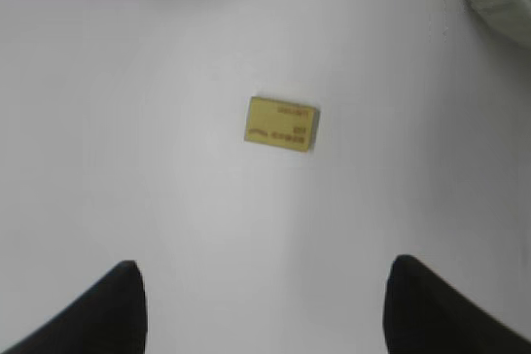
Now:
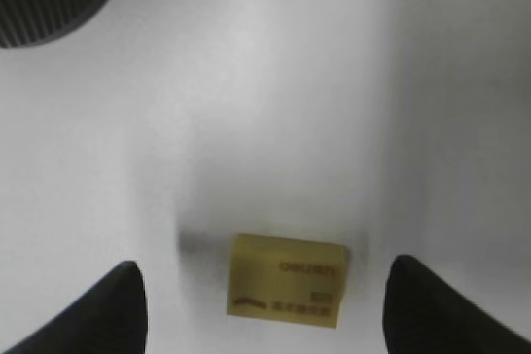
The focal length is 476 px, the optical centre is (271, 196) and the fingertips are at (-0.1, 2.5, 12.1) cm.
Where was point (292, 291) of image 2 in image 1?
[283, 125]
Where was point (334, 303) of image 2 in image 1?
[307, 135]
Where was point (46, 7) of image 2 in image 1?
out of view
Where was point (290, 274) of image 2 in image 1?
[282, 114]
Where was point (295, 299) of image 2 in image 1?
[284, 130]
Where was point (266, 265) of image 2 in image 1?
[269, 108]
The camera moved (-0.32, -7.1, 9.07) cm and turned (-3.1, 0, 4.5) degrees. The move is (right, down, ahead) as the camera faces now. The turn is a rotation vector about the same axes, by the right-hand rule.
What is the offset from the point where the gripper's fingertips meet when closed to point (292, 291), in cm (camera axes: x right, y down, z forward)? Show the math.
In image 1: (283, 125)
Lens distortion: small
Without the rotation = (283, 125) rotated by (3.1, 0, -4.5) degrees = (276, 98)
Shift in y = 98 - 291 = -193 px
Pixels from centre = 98 - 196 = -98 px
Depth = (focal length * move down - pixels from centre * move ahead) / shift = (476 * (-7.1) - (-98) * 9.07) / (-193) = (-3379.6 - (-888.86)) / (-193) = -2490.74 / (-193) = 12.9 cm
Right of the camera = (x - centre x) * depth / focal length = (292 - 271) * 12.9 / 476 = 0.6 cm
Down from the camera = (y - centre y) * depth / focal length = (291 - 196) * 12.9 / 476 = 2.6 cm
From the fingertips = (right, down, depth) - fingertips = (0.6, 2.6, 12.9) - (-0.1, 2.5, 12.1) = (0.7, 0.1, 0.8) cm
Between the fingers? maybe
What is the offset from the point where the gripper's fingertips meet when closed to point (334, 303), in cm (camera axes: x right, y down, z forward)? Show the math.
In image 1: (307, 135)
Lens distortion: small
Without the rotation = (307, 135) rotated by (3.1, 0, -4.5) degrees = (301, 106)
Shift in y = 106 - 303 = -197 px
Pixels from centre = 106 - 196 = -90 px
Depth = (focal length * move down - pixels from centre * move ahead) / shift = (476 * (-7.1) - (-90) * 9.07) / (-197) = (-3379.6 - (-816.3)) / (-197) = -2563.3 / (-197) = 13.0 cm
Right of the camera = (x - centre x) * depth / focal length = (334 - 271) * 13.0 / 476 = 1.7 cm
Down from the camera = (y - centre y) * depth / focal length = (303 - 196) * 13.0 / 476 = 2.9 cm
From the fingertips = (right, down, depth) - fingertips = (1.7, 2.9, 13.0) - (-0.1, 2.5, 12.1) = (1.8, 0.4, 0.9) cm
Between the fingers? maybe
